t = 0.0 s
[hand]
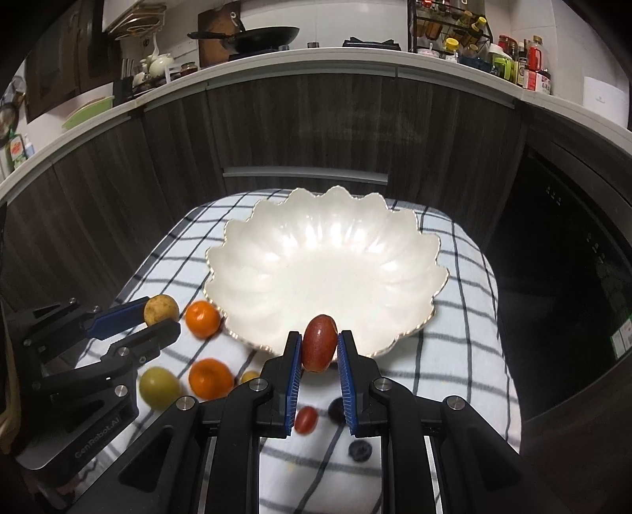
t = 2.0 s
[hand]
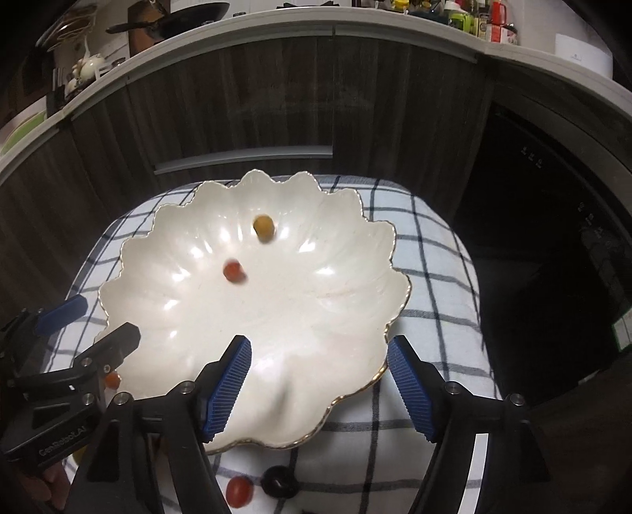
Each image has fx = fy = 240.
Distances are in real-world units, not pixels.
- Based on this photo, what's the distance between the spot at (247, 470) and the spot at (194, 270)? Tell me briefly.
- Estimated: 8.5 inches.
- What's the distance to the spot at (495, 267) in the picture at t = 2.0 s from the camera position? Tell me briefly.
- 19.3 inches from the camera.
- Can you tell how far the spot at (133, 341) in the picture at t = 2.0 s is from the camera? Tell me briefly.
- 4.5 inches or so.
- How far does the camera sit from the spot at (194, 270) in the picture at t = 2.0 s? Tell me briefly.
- Approximately 10.1 inches.
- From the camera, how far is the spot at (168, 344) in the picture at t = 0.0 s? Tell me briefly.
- Looks like 5.1 inches.
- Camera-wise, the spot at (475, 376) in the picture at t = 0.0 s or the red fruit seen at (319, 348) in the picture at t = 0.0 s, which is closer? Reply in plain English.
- The red fruit seen at (319, 348) in the picture at t = 0.0 s, by the look of it.
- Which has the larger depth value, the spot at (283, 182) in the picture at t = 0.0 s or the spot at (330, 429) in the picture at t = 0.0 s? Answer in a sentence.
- That would be the spot at (283, 182) in the picture at t = 0.0 s.
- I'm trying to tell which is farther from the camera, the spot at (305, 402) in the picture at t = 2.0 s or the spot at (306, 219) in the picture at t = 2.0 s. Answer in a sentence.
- The more distant is the spot at (306, 219) in the picture at t = 2.0 s.
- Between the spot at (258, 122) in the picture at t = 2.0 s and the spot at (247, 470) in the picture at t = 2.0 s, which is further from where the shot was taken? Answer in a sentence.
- The spot at (258, 122) in the picture at t = 2.0 s is the farther one.
